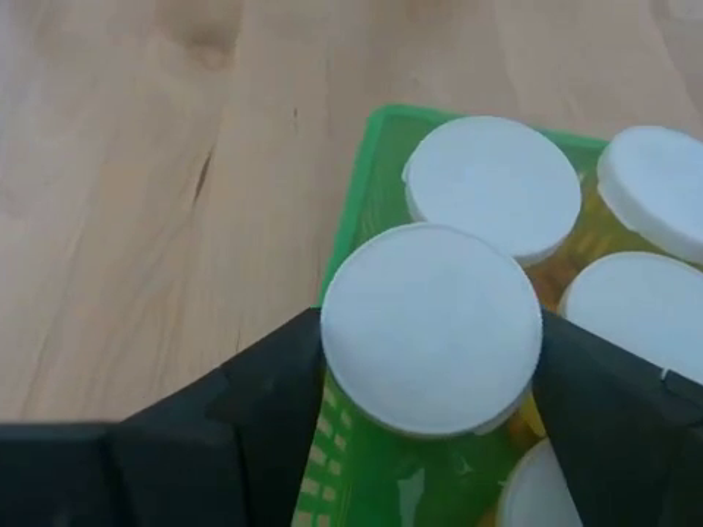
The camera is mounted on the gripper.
Q: Which is further off, the white-capped pill bottle @ (431, 328) or the surface at (21, 110)? Reply in plain English.
A: Checking the white-capped pill bottle @ (431, 328) against the surface at (21, 110), the farther from the camera turns out to be the surface at (21, 110).
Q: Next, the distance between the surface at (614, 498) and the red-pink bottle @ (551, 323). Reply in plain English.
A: I don't see the red-pink bottle anywhere in the frame.
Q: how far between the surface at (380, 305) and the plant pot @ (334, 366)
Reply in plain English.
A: I don't see the plant pot anywhere in the frame.
